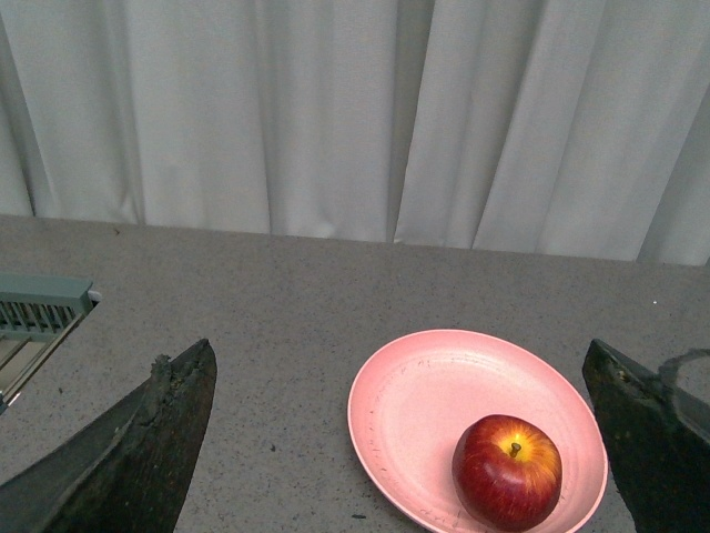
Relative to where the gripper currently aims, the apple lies 10 cm right and 20 cm down.
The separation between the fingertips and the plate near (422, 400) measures 36 cm.
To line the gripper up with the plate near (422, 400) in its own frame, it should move 6 cm right and 26 cm down.
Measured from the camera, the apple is 30 cm away.
